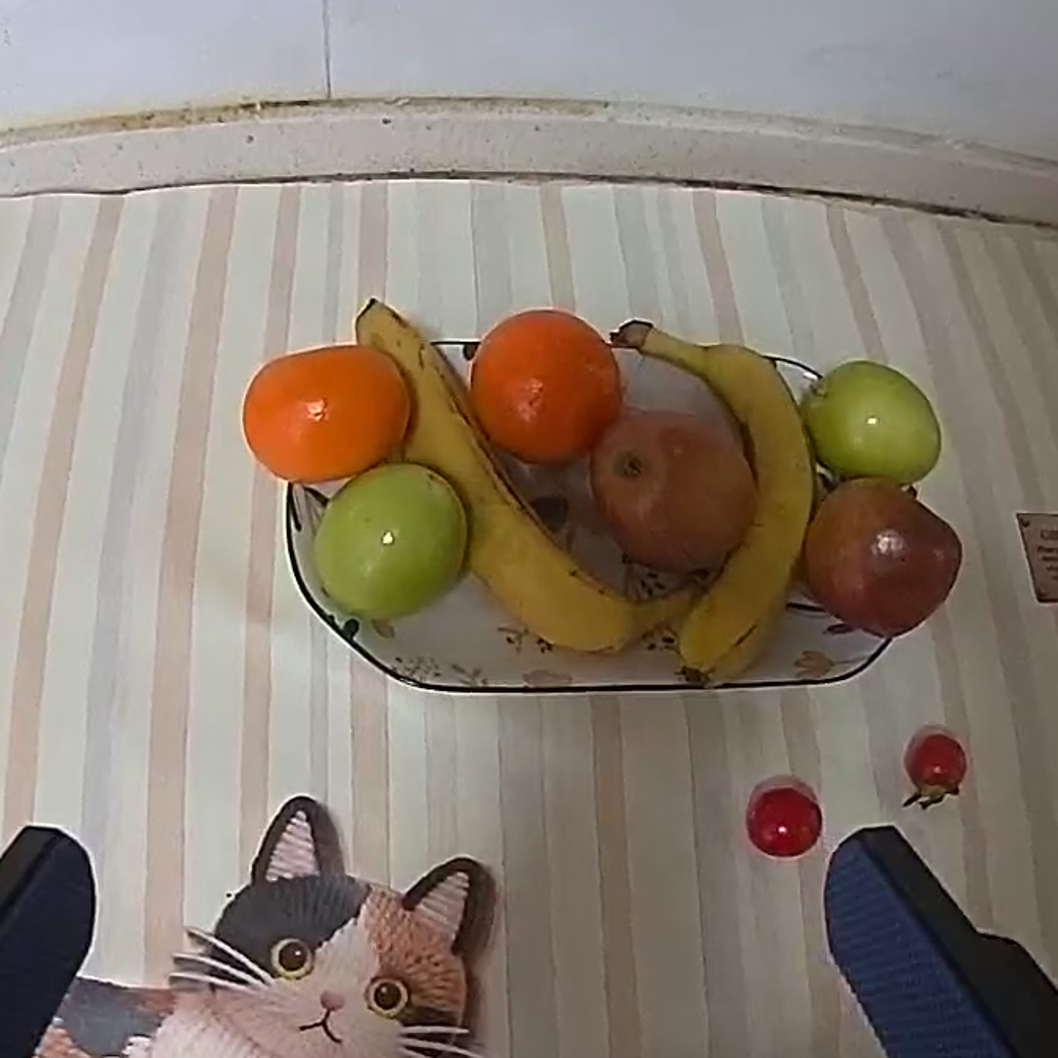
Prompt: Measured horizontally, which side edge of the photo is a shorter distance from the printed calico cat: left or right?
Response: left

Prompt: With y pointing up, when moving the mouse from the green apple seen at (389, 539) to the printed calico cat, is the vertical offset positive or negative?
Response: negative

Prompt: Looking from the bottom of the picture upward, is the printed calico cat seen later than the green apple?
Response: no

